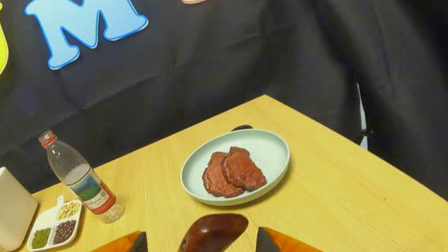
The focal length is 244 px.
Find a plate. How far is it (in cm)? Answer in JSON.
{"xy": [267, 146], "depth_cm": 43.8}
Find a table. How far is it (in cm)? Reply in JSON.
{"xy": [354, 211], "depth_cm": 24.9}
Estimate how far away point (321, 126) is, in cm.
44.6
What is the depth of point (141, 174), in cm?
54.9
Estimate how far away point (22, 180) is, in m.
0.773
